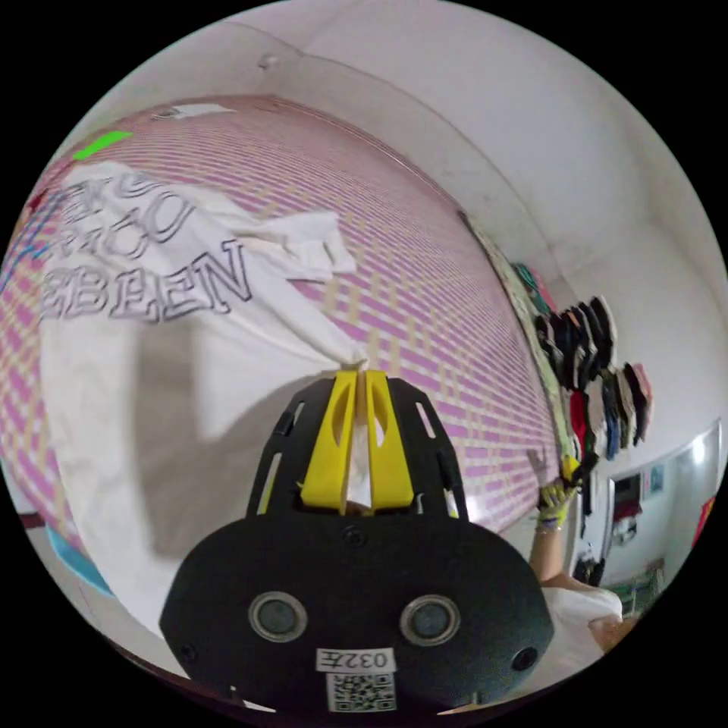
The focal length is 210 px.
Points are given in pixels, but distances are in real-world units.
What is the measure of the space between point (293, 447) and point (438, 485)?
55mm

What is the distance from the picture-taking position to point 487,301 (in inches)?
20.47

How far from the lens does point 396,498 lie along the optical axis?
0.06 meters

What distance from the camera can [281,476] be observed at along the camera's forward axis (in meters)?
0.07

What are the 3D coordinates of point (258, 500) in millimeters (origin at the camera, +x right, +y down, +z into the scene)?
(-37, 43, 59)

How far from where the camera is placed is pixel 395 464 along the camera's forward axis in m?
0.07

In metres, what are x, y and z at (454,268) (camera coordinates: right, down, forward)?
(0.206, -0.242, 0.440)

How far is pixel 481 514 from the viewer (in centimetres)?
18.0

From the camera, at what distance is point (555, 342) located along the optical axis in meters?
0.78

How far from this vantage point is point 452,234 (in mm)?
653

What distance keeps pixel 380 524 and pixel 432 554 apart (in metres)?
0.02

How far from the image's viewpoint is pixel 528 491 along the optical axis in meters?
0.28

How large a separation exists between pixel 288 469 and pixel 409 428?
0.05 metres

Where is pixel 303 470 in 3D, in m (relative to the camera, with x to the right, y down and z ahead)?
(-0.022, 0.035, 0.069)

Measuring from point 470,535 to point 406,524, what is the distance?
19mm

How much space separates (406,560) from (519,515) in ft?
1.15

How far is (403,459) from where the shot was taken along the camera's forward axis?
7.3 cm
